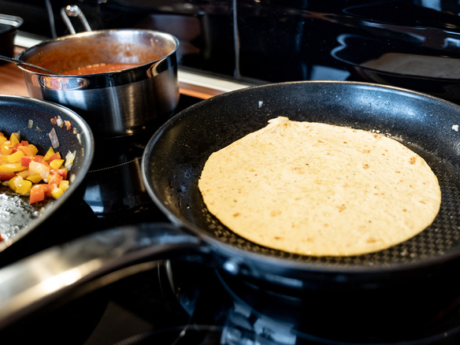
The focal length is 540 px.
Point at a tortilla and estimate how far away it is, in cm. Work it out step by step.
Position in the image: (319, 190)
Edge pixels: (198, 183), (439, 197)
Size in the image = sqrt((439 - 198)^2 + (197 - 183)^2) = 241 px
Real size ≈ 19.8 cm
Depth = focal length * real size / size in the image = 540 * 19.8 / 241 = 44.4 cm
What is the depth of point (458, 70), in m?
0.498
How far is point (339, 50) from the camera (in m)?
0.551
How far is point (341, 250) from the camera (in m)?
0.378
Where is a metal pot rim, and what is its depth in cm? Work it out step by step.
Position in the image: (97, 32)
Edge pixels: (16, 56), (179, 42)
Size in the image = sqrt((179 - 16)^2 + (56 - 42)^2) = 164 px
Real size ≈ 16.3 cm
Depth = focal length * real size / size in the image = 540 * 16.3 / 164 = 53.7 cm
